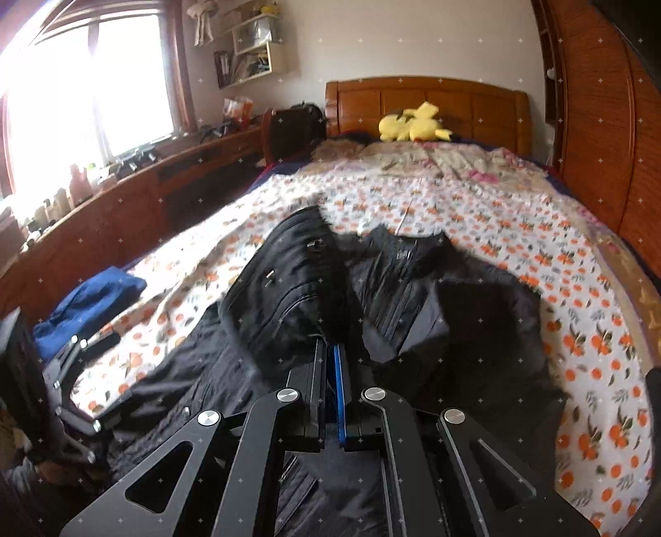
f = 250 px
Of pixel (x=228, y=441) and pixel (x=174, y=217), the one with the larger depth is pixel (x=174, y=217).
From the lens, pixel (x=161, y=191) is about 108 centimetres away.
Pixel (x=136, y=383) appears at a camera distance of 26 centimetres.
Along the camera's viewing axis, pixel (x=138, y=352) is 34 centimetres out.
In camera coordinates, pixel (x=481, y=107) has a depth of 117 centimetres.
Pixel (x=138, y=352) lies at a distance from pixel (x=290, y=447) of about 44 centimetres.
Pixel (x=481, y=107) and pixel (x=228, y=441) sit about 193 centimetres from each other.
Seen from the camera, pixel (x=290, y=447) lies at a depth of 6 centimetres.
